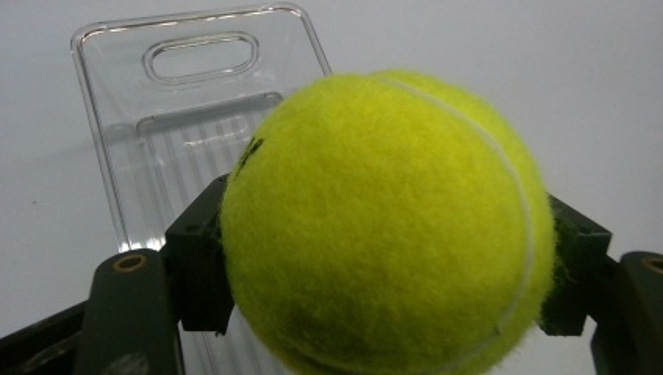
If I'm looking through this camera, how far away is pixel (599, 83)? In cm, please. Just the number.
31.2
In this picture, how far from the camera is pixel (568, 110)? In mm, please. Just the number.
293
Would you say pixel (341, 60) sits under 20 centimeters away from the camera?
no
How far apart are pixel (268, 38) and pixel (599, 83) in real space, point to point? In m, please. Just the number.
0.312
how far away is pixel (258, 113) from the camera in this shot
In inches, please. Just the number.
8.9
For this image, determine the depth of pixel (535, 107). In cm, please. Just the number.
28.5
